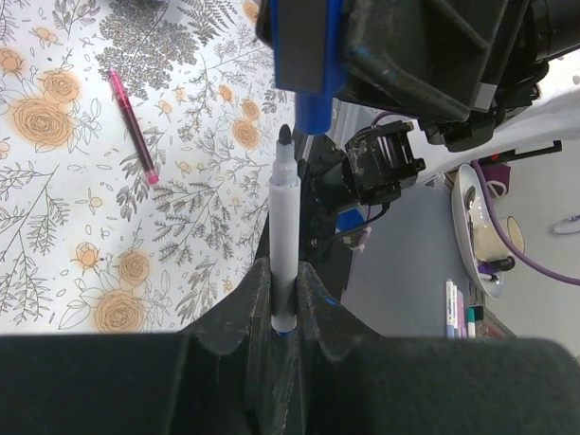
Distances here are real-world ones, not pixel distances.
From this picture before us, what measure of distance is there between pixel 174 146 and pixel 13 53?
0.150 metres

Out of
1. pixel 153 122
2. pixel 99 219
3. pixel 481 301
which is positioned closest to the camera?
pixel 99 219

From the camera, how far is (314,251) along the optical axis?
47.5 cm

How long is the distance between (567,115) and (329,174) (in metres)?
0.257

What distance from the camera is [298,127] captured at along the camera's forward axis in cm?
8.8

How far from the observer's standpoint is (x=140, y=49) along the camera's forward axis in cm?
39.3

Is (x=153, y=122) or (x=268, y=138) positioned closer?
(x=153, y=122)

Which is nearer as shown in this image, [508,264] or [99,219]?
[99,219]

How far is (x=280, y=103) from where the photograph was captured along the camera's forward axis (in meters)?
0.528

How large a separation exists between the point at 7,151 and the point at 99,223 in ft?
0.278

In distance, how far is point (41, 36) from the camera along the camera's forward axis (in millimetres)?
324

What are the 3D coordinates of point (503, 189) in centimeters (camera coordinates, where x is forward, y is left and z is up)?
(242.5, -139.7, 18.6)

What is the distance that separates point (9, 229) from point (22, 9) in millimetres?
199

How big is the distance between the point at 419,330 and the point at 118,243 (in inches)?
19.27

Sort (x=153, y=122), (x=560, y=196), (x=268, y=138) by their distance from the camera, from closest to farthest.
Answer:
(x=153, y=122)
(x=268, y=138)
(x=560, y=196)

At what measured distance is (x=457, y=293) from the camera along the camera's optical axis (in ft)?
2.390

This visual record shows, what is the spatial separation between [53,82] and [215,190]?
17.5 cm

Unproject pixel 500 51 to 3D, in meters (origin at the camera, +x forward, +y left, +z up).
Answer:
(0.138, -0.078, 0.062)

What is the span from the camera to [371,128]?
1.399 ft

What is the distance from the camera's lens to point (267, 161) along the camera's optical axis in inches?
18.75

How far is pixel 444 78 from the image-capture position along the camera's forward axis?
115mm

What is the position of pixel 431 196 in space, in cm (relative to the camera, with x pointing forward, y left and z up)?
(78.5, -29.9, 4.4)

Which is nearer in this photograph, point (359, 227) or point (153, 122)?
point (153, 122)
